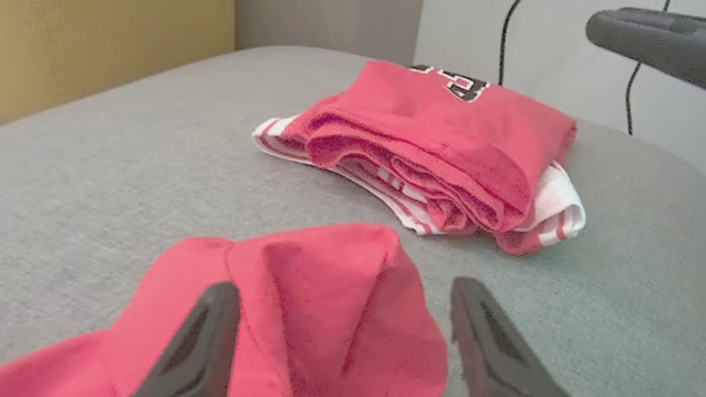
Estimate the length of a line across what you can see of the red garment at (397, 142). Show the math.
Actual size ≈ 16.3 cm
Opposite edges: (297, 115), (574, 190)
Size in the image = √((574 - 297)² + (190 - 115)²) = 287 px
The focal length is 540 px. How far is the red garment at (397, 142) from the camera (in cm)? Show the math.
Depth = focal length · actual size / size in the image = 540 · 16.3 / 287 = 30.7 cm
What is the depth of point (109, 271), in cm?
24.1
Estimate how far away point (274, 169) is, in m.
0.34
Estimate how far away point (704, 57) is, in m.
0.15
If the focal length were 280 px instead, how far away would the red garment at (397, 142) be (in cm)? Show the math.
Depth = focal length · actual size / size in the image = 280 · 16.3 / 287 = 15.9 cm
